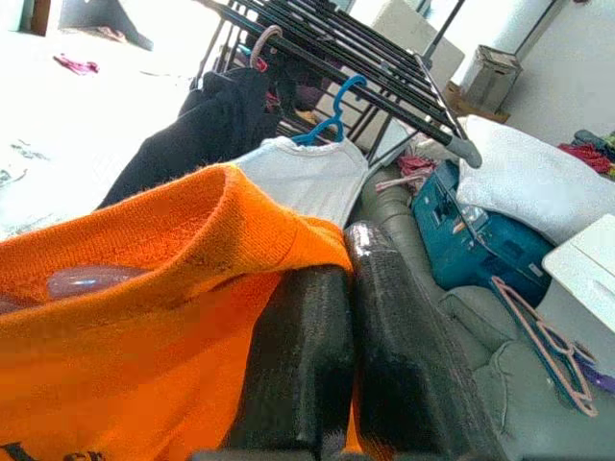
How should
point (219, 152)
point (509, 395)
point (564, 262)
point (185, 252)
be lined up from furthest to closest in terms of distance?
1. point (564, 262)
2. point (509, 395)
3. point (219, 152)
4. point (185, 252)

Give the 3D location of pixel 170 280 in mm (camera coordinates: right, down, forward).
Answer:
(-24, 9, 67)

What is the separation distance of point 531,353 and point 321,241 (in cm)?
89.9

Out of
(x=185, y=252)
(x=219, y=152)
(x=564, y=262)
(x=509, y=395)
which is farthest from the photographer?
(x=564, y=262)

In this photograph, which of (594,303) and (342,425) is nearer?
(342,425)

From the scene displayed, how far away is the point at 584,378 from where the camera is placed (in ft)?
2.550

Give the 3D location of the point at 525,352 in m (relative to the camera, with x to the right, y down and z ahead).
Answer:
(0.449, 0.261, 0.802)

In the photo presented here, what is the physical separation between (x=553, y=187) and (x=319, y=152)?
2.531 feet

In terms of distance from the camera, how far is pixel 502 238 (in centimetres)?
100.6

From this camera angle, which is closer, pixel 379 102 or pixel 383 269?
pixel 383 269

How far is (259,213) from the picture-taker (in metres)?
0.063

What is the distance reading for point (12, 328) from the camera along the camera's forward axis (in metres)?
0.081

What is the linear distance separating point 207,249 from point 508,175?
43.93 inches

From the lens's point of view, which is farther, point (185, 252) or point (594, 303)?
point (594, 303)

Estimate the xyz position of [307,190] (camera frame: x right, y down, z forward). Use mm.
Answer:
(-2, -55, 590)

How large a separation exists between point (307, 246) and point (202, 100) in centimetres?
49.4

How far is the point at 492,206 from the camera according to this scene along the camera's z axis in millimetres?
1017

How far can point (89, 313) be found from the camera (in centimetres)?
7.7

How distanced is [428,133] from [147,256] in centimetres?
59.9

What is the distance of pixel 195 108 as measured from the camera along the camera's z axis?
48.5cm

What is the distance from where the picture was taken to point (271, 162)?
0.535 meters

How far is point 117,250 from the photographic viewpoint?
3.05 inches

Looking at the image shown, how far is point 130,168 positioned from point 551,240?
3.443 ft
